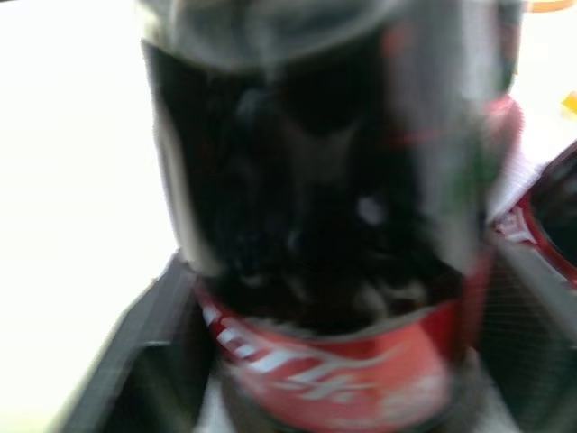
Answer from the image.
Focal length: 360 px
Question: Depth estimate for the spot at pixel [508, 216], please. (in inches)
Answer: Its depth is about 3.9 in.

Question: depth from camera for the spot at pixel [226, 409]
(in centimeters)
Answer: Close to 7.1 cm.

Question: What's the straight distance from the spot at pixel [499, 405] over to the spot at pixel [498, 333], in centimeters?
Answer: Best guess: 1.4 cm.

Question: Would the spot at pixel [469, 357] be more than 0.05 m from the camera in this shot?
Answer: yes

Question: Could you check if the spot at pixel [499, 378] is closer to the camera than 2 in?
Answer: no

